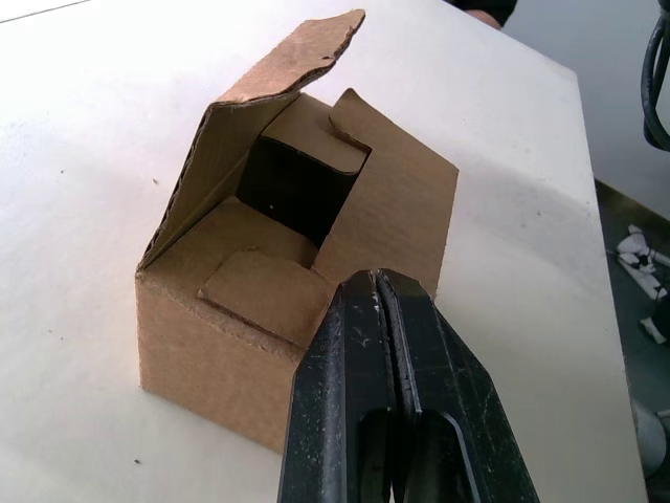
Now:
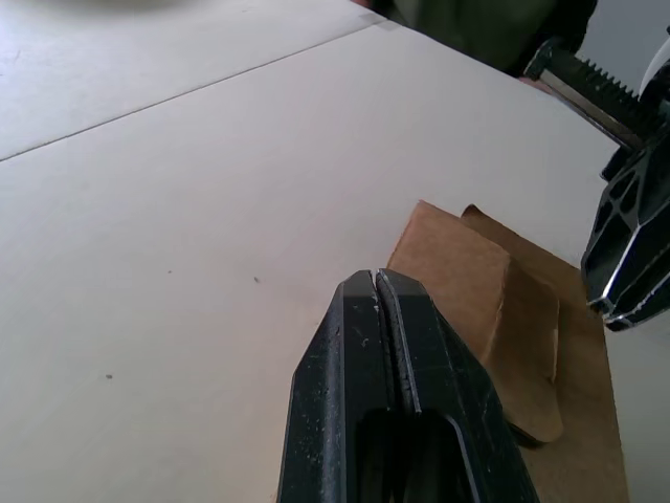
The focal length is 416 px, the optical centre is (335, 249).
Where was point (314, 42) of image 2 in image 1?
out of view
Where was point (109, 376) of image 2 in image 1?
out of view
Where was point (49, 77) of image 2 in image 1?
out of view
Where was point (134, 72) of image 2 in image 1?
out of view
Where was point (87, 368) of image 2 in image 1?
out of view
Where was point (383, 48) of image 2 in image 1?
out of view
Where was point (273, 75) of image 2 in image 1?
out of view
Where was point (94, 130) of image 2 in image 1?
out of view
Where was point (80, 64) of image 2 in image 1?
out of view
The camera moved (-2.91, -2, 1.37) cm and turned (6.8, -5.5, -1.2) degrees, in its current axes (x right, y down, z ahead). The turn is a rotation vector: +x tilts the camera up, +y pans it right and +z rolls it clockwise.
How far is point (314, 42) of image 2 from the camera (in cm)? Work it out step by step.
Match in image 1: out of view, so can't triangulate
Depth ~ 38.9 cm
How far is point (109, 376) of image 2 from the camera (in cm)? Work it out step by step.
Match in image 1: out of view, so can't triangulate
Depth ~ 13.6 cm
